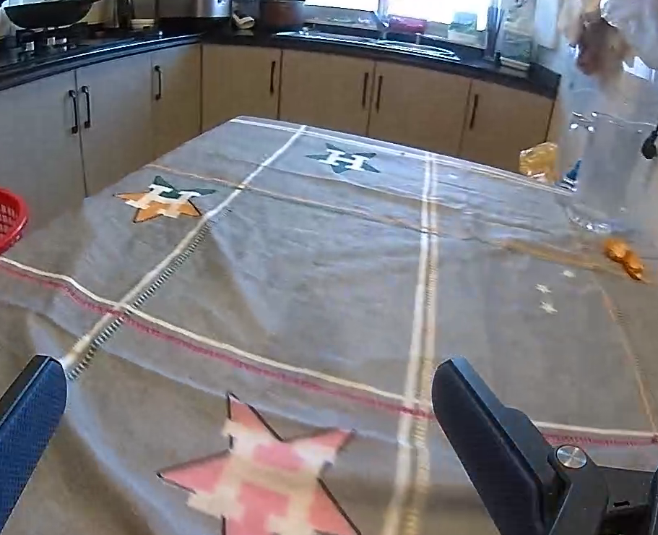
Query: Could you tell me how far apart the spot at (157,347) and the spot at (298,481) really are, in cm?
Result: 12.7
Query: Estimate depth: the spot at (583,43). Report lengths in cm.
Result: 97.5
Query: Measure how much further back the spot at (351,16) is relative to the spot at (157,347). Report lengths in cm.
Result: 168.8
